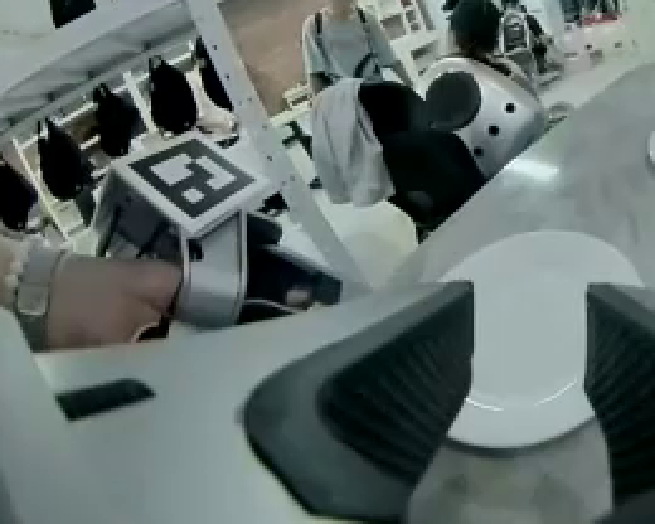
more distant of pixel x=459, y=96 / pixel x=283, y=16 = pixel x=283, y=16
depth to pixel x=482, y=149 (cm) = 97
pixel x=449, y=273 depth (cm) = 29
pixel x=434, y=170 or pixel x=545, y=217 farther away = pixel x=434, y=170
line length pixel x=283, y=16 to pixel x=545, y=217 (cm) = 539
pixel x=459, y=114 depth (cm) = 98
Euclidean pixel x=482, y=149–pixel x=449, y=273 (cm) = 81
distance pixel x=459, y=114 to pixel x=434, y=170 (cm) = 26
